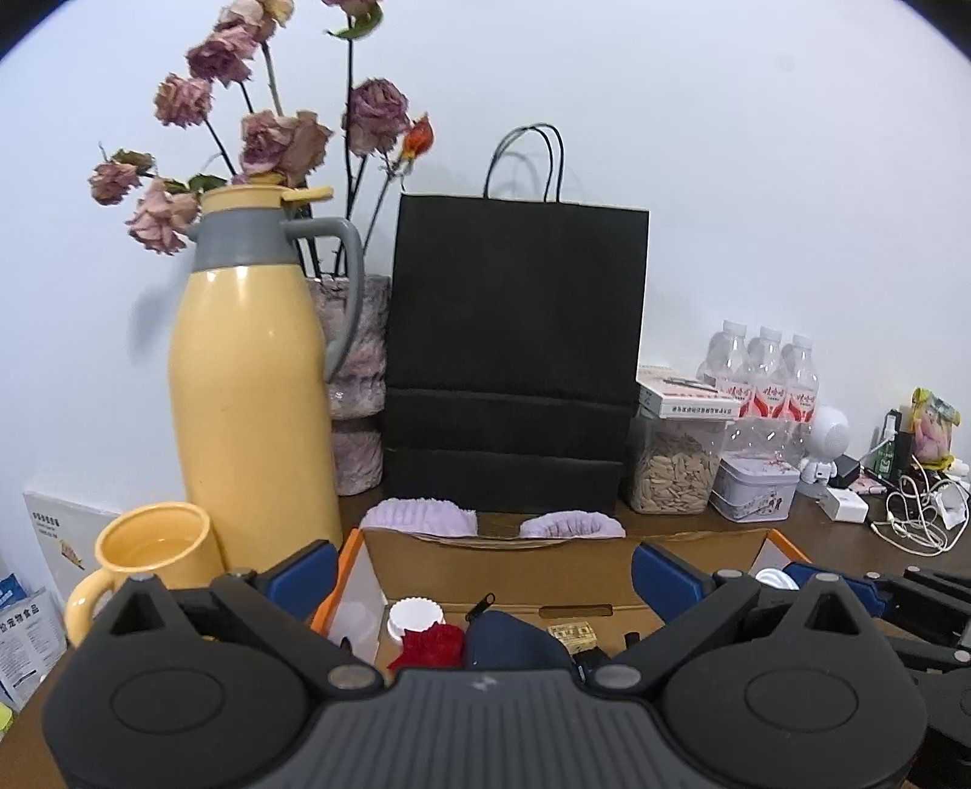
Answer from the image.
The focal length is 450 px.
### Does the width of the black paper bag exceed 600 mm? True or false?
False.

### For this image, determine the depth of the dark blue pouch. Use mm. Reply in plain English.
In camera coordinates, the dark blue pouch has a depth of 229 mm.

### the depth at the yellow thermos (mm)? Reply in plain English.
The estimated depth of the yellow thermos from the camera is 284 mm.

